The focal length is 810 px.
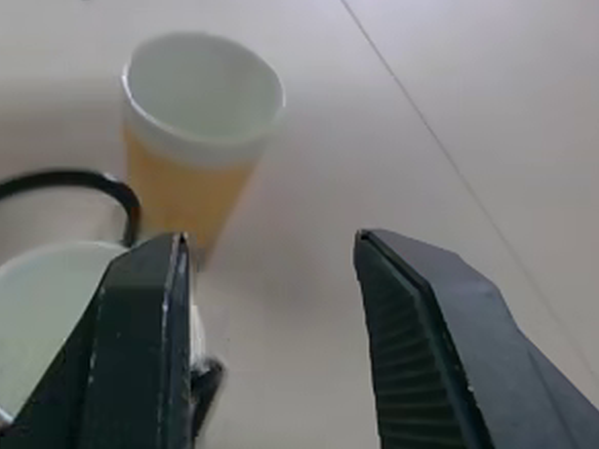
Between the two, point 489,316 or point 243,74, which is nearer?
point 489,316

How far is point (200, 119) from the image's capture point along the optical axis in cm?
38.3

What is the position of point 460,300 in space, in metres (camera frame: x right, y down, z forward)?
(0.015, 0.007, 0.080)

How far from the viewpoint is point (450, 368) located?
0.242 feet

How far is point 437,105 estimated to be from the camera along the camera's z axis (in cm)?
52.1

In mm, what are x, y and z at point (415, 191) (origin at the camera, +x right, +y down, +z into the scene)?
(63, -19, 466)

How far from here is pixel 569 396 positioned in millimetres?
72

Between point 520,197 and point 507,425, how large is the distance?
435mm

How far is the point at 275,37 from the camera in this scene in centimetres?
52.0

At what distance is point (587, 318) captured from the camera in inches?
17.44

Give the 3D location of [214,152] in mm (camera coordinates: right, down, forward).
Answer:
(-35, -30, 329)

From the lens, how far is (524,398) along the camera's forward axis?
7.0 cm

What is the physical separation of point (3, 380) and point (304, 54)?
0.334 meters

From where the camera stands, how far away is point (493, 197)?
482 millimetres

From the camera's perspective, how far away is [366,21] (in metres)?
0.559

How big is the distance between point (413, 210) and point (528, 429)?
0.393 meters

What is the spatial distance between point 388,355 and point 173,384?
0.028m

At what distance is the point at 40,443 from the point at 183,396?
1.4 cm

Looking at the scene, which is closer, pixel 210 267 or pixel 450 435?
pixel 450 435

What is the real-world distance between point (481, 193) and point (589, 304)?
0.082m
